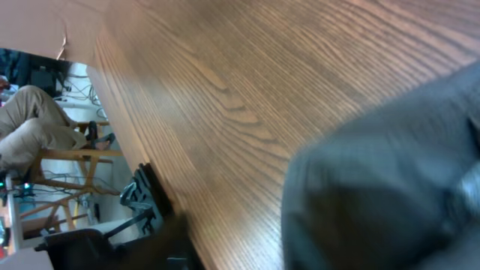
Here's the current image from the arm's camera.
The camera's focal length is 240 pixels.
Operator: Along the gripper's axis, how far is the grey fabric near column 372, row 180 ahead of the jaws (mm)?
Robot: about 88 mm
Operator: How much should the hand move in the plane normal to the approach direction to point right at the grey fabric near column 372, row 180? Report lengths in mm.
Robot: right by 106 mm / down by 42 mm
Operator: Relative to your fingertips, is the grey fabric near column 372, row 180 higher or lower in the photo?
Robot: higher
